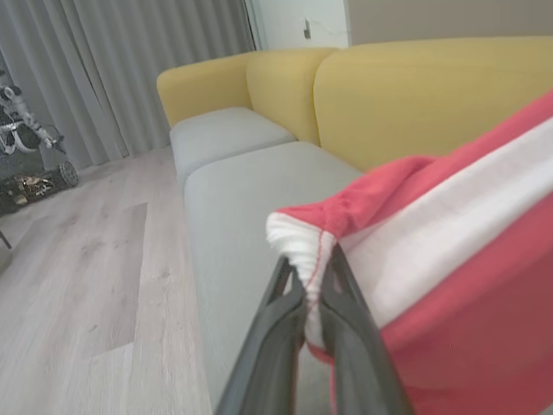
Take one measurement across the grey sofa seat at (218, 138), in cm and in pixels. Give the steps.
Real size ~ 54.0 cm
Endpoints: (173, 157), (266, 119)
Size in the image = sqrt((266 - 173)**2 + (157 - 119)**2) = 100 px
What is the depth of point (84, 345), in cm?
111.3
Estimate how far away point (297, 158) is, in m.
1.247
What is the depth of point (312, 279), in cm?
8.5
